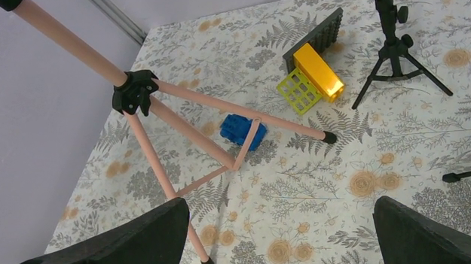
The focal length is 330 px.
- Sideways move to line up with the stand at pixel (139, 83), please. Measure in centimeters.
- left: 16.9 cm
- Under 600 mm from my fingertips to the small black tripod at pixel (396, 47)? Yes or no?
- yes
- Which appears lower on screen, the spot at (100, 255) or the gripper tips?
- the spot at (100, 255)
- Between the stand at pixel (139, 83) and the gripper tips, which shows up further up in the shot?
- the stand at pixel (139, 83)
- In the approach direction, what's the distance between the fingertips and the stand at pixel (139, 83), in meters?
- approx. 0.235 m
